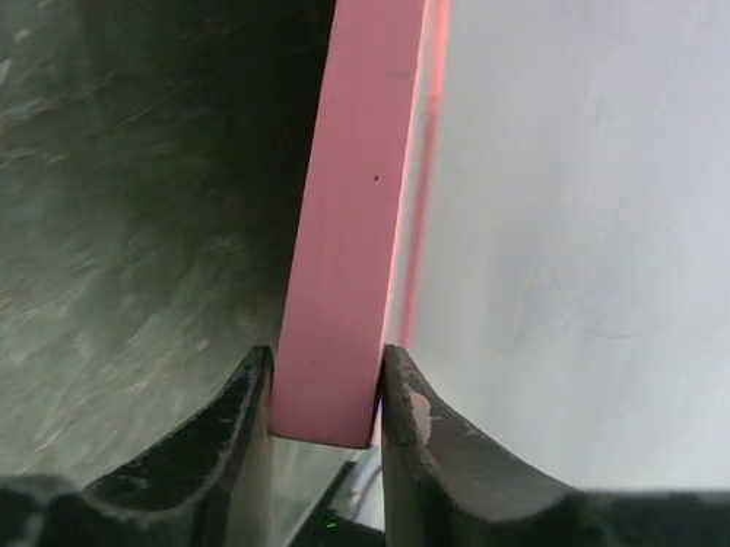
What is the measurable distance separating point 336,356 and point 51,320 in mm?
123

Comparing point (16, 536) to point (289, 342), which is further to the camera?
point (289, 342)

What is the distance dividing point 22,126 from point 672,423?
30.05 inches

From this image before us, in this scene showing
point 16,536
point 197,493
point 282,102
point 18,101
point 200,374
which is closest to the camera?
point 16,536

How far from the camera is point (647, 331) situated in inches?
28.72

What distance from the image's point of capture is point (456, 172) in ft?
2.438

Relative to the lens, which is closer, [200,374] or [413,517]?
[413,517]

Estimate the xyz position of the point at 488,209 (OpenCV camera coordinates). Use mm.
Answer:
(143, -75, 744)

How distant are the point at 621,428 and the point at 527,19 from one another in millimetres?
484

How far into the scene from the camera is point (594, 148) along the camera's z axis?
2.287 feet

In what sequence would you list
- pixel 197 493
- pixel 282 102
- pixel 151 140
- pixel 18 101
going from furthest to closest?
pixel 282 102 > pixel 151 140 > pixel 18 101 > pixel 197 493

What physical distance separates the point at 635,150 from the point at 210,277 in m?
0.549

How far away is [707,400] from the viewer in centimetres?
72.9

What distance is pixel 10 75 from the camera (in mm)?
168

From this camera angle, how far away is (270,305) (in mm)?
372

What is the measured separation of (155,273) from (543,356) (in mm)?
607

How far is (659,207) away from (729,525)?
73.1 centimetres

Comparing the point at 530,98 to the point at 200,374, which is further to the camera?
the point at 530,98

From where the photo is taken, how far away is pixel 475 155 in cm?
73.3

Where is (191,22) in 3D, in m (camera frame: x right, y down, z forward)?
(-0.067, -0.097, 0.242)

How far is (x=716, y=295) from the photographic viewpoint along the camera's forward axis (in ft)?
2.296

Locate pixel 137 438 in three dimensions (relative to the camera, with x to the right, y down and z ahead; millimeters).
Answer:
(-97, 70, 264)

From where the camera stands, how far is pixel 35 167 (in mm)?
183
